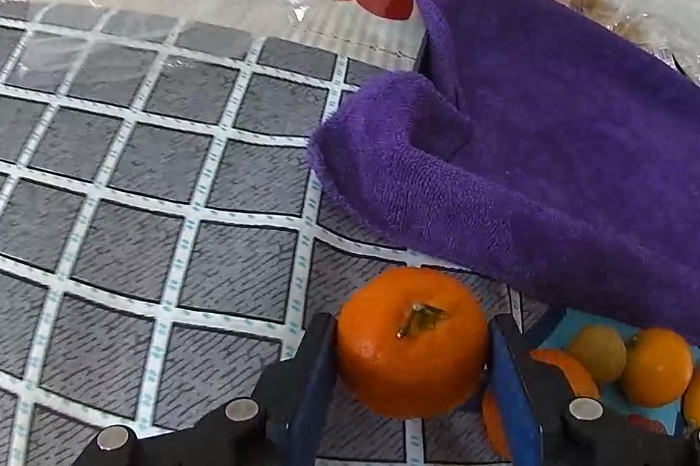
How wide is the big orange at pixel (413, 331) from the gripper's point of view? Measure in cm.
Somewhere near 3.7 cm.

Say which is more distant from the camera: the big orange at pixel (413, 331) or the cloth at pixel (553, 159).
That would be the cloth.

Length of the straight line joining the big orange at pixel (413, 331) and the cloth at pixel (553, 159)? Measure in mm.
Somewhere around 149 mm.

